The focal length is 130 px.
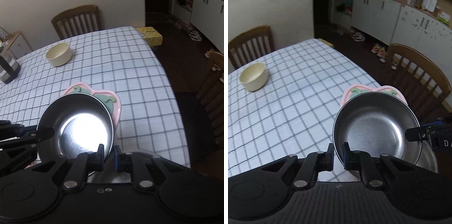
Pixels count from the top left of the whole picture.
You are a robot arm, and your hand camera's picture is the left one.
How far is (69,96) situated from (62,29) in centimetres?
123.2

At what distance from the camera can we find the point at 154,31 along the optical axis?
1.088m

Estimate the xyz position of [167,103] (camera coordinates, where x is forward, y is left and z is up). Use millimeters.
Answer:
(343, -157, 24)

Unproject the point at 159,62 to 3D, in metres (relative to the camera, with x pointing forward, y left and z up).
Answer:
(0.422, -0.172, 0.182)

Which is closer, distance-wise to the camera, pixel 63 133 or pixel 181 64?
pixel 63 133

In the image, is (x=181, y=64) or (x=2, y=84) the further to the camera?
(x=181, y=64)

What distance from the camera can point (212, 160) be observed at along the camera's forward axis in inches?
31.63

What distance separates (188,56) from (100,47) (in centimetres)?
153.7

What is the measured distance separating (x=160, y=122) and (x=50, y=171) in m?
0.306

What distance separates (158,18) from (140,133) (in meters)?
2.729

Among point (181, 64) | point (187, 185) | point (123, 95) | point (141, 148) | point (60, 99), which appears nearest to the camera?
point (187, 185)

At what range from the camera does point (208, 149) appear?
1.787 ft

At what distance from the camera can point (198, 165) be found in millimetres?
811

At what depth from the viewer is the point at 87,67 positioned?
0.451 metres

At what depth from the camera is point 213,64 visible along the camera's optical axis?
473 mm

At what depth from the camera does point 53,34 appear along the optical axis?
105.8 centimetres

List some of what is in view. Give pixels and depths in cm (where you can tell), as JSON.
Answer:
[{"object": "yellow box", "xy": [151, 36], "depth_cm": 104.3}, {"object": "steel bowl", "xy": [80, 117], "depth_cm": 19.3}, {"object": "cream bowl", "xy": [59, 54]}, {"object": "dark jar", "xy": [5, 69], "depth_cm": 41.3}]

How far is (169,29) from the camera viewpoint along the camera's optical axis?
1.802 metres
